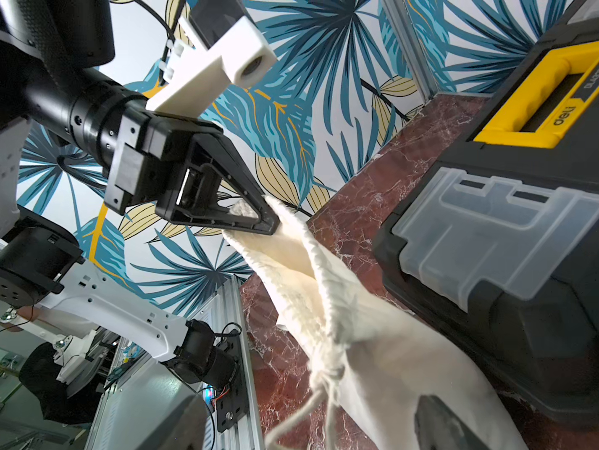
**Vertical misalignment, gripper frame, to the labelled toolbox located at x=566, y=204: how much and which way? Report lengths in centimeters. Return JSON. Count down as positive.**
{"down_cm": -2.8}

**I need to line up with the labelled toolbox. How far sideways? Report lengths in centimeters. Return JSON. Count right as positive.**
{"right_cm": 17.1}

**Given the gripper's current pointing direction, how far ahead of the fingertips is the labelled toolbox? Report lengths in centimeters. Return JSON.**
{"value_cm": 12.1}

